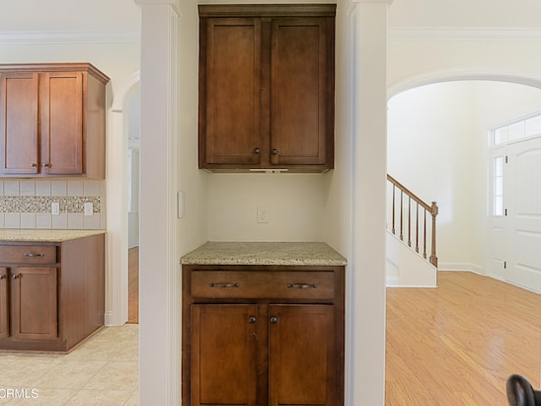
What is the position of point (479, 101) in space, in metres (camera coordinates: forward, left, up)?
(5.87, -3.69, 1.80)

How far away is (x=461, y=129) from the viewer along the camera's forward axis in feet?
19.7

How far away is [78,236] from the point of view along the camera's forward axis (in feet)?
9.28

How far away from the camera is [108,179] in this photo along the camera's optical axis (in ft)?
10.5

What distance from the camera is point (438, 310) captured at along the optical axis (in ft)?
12.7

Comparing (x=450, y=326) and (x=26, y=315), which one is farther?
(x=450, y=326)

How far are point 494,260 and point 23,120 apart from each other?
22.0 ft

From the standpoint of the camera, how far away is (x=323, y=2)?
2.17 meters

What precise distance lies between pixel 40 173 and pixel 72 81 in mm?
864

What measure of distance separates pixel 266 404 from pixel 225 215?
1.21 meters

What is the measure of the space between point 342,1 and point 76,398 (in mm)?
2960

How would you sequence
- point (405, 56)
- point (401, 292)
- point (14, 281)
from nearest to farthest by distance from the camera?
1. point (14, 281)
2. point (405, 56)
3. point (401, 292)

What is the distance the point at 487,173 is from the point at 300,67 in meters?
5.15

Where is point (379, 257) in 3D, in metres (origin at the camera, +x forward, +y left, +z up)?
(1.62, -0.53, -0.27)

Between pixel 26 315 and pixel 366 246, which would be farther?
pixel 26 315

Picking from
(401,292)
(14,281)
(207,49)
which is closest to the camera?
(207,49)

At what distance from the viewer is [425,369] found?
2556 millimetres

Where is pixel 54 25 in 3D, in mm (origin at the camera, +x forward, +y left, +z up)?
(3029, 2009, 1654)

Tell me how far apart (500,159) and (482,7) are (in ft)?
11.5

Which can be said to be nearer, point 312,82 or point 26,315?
point 312,82

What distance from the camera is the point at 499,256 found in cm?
543

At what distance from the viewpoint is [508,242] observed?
523 centimetres

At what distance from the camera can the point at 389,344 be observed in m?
2.98
